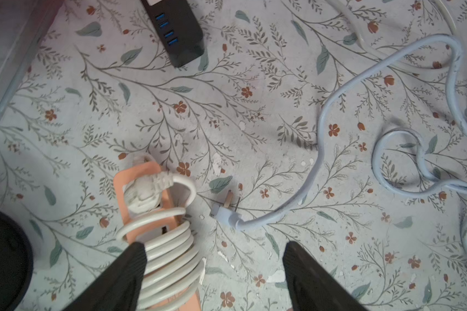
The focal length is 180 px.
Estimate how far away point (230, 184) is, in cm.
23.6
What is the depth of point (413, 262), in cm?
23.6
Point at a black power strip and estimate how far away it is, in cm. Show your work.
Location: (173, 20)
Edge pixels: (153, 27), (190, 8)
Span in pixels = sqrt((190 - 153)^2 + (27 - 8)^2) = 42 px
True span: about 4.8 cm
Distance from the camera = focal length * true span / span in pixels = 180 * 4.8 / 42 = 20.6 cm
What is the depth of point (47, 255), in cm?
22.5
